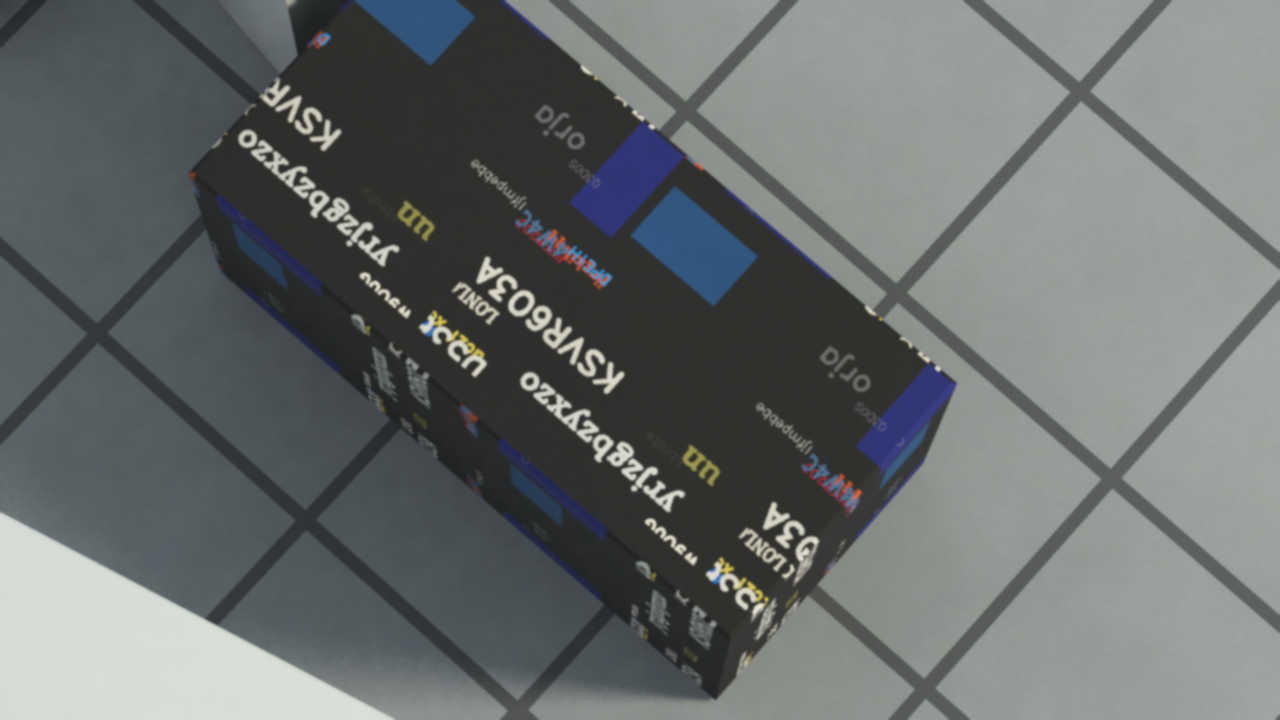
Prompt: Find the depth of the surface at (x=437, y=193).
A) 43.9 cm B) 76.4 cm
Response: B) 76.4 cm

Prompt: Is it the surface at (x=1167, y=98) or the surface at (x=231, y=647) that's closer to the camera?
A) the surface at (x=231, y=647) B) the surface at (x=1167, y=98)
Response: A) the surface at (x=231, y=647)

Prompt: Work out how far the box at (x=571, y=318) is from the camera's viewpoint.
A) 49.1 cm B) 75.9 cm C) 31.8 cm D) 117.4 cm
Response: B) 75.9 cm

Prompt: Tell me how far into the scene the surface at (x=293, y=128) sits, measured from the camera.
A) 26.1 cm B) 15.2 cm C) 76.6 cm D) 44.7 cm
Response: C) 76.6 cm

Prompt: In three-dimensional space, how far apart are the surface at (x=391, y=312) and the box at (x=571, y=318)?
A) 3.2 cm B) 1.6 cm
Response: A) 3.2 cm

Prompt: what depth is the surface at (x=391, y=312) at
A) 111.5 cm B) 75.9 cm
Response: B) 75.9 cm

